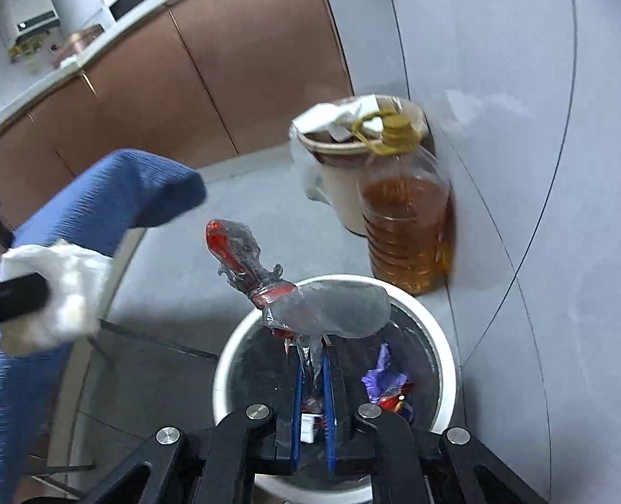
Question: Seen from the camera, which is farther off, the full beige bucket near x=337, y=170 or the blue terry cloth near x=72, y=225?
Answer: full beige bucket

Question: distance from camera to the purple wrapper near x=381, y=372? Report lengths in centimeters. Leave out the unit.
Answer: 35.0

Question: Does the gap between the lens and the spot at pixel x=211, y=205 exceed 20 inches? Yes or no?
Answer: Yes.

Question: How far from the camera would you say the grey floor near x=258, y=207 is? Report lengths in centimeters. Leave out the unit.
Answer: 91.6

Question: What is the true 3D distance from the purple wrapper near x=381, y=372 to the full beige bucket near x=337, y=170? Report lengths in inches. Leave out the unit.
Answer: 15.0

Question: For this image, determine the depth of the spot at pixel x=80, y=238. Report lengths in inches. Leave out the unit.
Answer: 9.0

